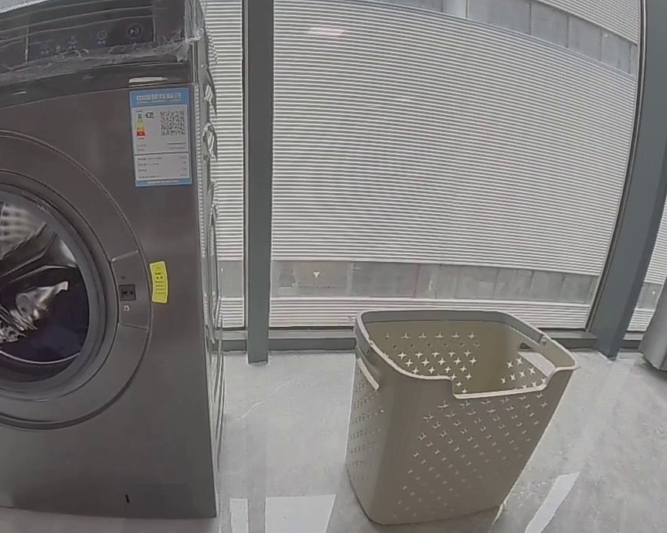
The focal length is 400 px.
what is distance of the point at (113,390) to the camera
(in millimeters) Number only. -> 508
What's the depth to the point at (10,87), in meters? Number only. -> 0.368
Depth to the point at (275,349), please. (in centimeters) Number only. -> 132.1
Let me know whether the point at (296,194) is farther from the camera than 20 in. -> yes
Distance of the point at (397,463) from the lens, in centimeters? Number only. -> 63.2
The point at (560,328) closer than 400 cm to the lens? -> yes
